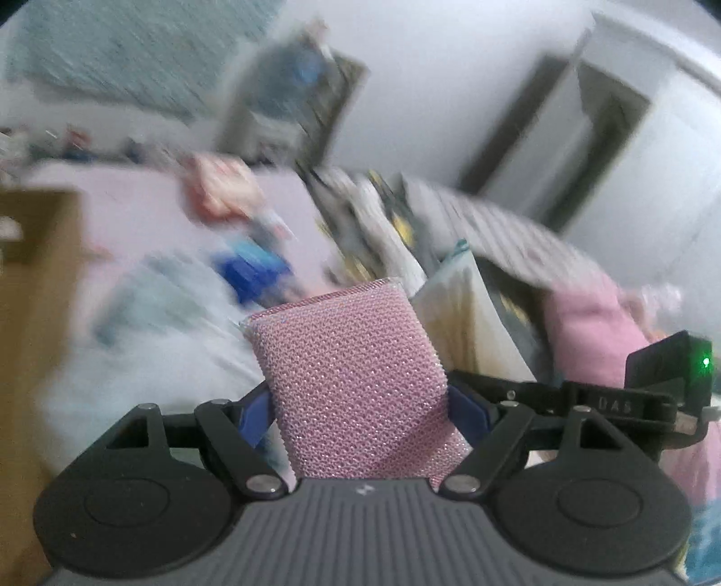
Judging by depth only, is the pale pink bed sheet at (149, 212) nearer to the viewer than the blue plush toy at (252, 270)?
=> No
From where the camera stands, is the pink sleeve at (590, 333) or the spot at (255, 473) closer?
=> spot at (255, 473)
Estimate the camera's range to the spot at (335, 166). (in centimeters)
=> 193.7
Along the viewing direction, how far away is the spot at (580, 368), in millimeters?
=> 476
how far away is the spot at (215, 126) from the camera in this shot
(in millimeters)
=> 1469
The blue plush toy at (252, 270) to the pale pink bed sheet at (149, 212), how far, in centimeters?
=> 25.4
